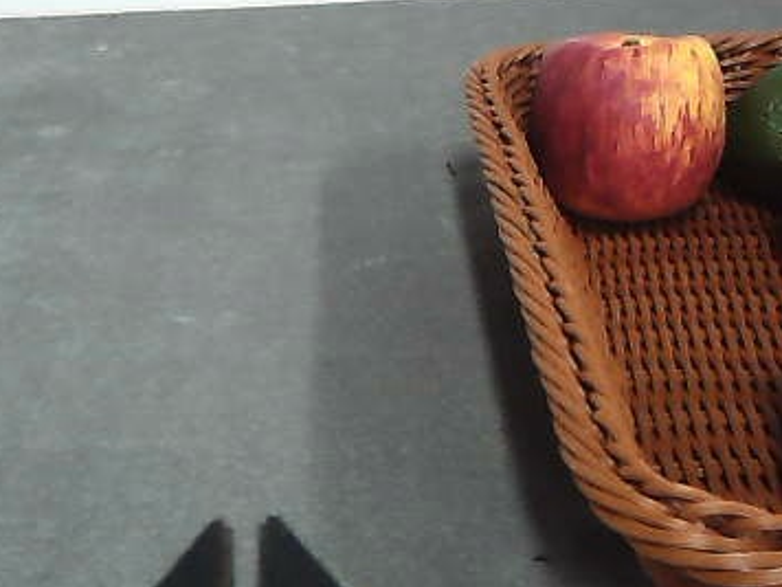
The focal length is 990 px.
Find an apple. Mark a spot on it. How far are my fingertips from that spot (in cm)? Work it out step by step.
Where the fingertips would meet: at (255, 548), depth ≈ 12.3 cm
Apple: at (629, 104), depth ≈ 35.3 cm
Forward = object depth − fingertip depth = 35.3 − 12.3 = 23.0 cm
Right of the fingertips ≈ 13.4 cm
Down from the fingertips ≈ -10.2 cm
Straight-line distance = √(forward² + right² + down²) = √(23.0² + 13.4² + (-10.2)²) = 28.5 cm
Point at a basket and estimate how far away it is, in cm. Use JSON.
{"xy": [666, 324], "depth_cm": 33.7}
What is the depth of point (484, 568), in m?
0.268
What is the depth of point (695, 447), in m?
0.287
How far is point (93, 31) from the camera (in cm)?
71.2
